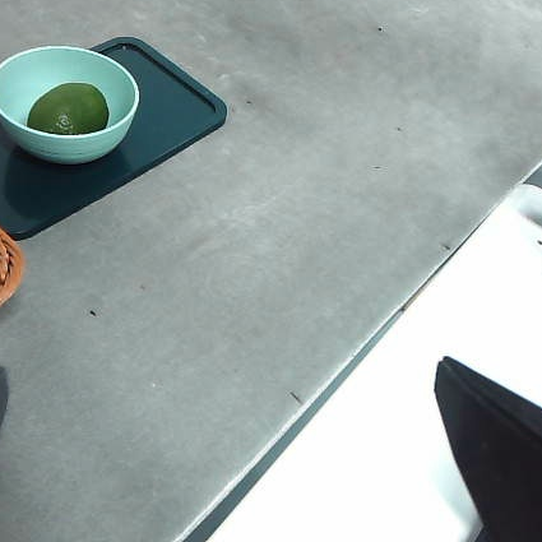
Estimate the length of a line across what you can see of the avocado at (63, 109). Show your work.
True size ≈ 6.3 cm
Edge pixels: (31, 109), (107, 109)
Size in the image = 107 − 31 = 76 px
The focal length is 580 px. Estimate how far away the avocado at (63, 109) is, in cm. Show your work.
Distance from the camera = focal length × true size / size in the image = 580 × 6.3 / 76 = 48.1 cm
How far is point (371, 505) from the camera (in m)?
0.373
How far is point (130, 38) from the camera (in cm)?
63.6
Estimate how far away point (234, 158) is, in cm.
55.2
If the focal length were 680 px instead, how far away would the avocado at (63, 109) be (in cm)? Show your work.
Distance from the camera = focal length × true size / size in the image = 680 × 6.3 / 76 = 56.4 cm
